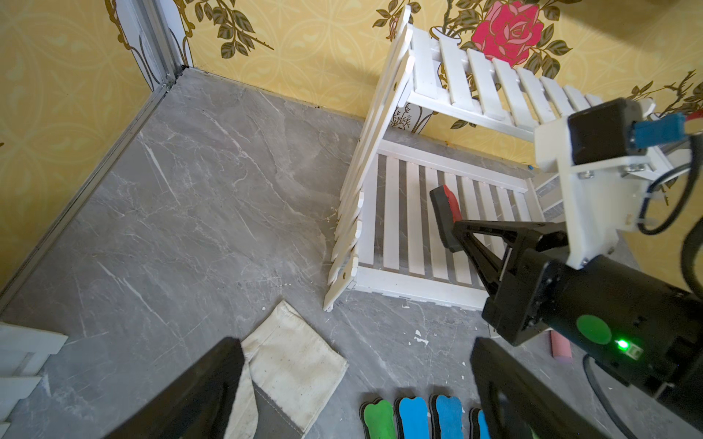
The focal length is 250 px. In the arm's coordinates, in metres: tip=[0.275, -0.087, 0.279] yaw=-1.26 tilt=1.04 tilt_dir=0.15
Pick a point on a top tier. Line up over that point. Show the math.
Top tier: pixel (456, 110)
Spot straight below the gripper: (301, 366)
Gap right in the image ≈ 0.088 m
Gap up in the image ≈ 0.162 m
Image right, in the arm's axes = (cos(yaw), sin(yaw)) = (cos(-1.26), sin(-1.26)) = (0.306, -0.952)
Image up, in the arm's axes = (-sin(yaw), cos(yaw)) = (0.952, 0.306)
Move = gap right * image right + gap up * image up = 0.088 * (0.306, -0.952) + 0.162 * (0.952, 0.306) = (0.181, -0.034) m
Goal = tip + move = (0.275, -0.087) + (0.181, -0.034) = (0.456, -0.121) m
Distance to move = sqrt(0.181^2 + (-0.034)^2) = 0.184 m
Lined up to begin with (within 0.02 m)? 0.184 >= 0.02, so no
